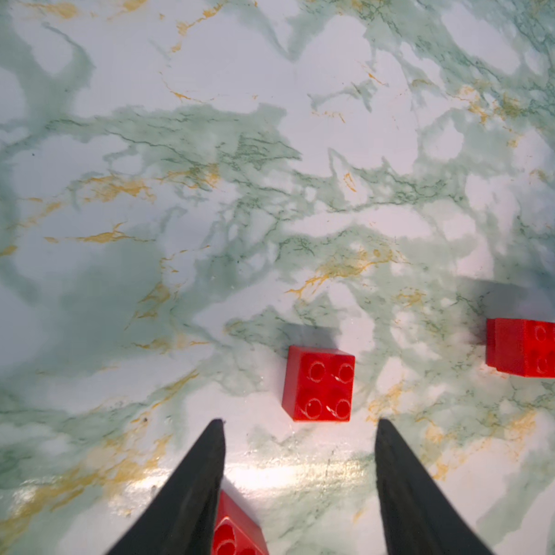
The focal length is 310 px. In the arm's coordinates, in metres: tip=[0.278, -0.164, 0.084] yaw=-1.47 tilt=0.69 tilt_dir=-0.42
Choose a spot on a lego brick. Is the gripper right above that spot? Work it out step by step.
Lego brick: at (237, 533)
Spot straight below the gripper: (241, 380)
Gap right in the image ~ -0.005 m
Gap up in the image ~ -0.057 m
Image right, in the arm's axes = (cos(yaw), sin(yaw)) = (cos(-1.47), sin(-1.47)) = (0.101, -0.995)
Image up, in the arm's axes = (-sin(yaw), cos(yaw)) = (0.995, 0.101)
Move = gap right * image right + gap up * image up = -0.005 * (0.101, -0.995) + (-0.057) * (0.995, 0.101) = (-0.057, -0.001) m
New position = tip + move = (0.278, -0.164) + (-0.057, -0.001) = (0.221, -0.165) m
Length of the move = sqrt((-0.057)**2 + (-0.001)**2) = 0.057 m
Lined up (within 0.02 m)? 0.057 >= 0.02, so no
